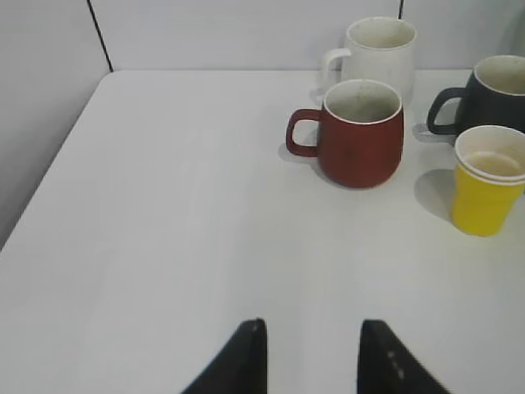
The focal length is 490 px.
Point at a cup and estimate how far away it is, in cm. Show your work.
Location: (359, 146)
Edge pixels: (345, 82), (345, 185)
Apparent span = 185 - 82 = 103 px
Physical span: about 10.6 cm
Distance from the camera = focal length * physical span / apparent span = 490 * 10.6 / 103 = 50.4 cm
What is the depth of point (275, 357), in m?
0.380
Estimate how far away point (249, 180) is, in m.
0.523
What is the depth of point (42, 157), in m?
0.596
